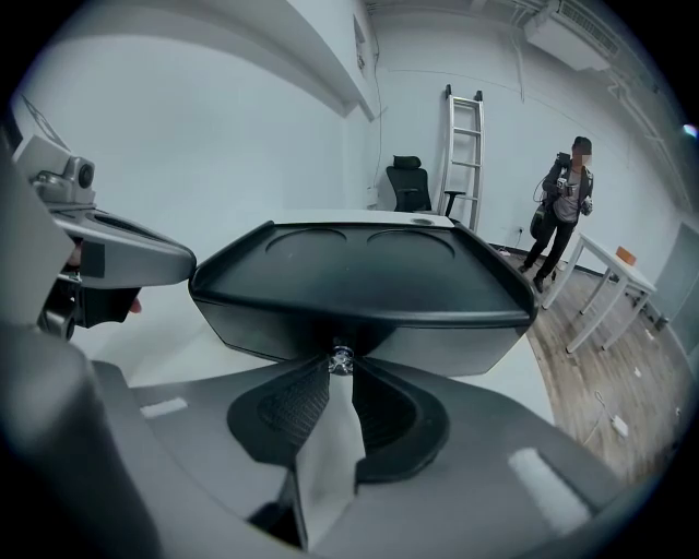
The range from the camera to the tiny shiny packet @ x=343, y=357 is 10.8 centimetres.
Looking through the camera, pixel x=463, y=344 is about 8.7 centimetres away.
The segment joining pixel x=477, y=298 and the tiny shiny packet @ x=343, y=357 has a length of 9.8 centimetres.
A straight line from pixel x=483, y=382 to pixel x=416, y=347 would be 9.2 centimetres long.
The depth of pixel x=275, y=290 is 10.2 centimetres.
The distance between the camera and pixel x=416, y=347 comes out to 9.2 centimetres.
Looking at pixel x=256, y=149 and pixel x=477, y=298, the one further back is pixel x=256, y=149.
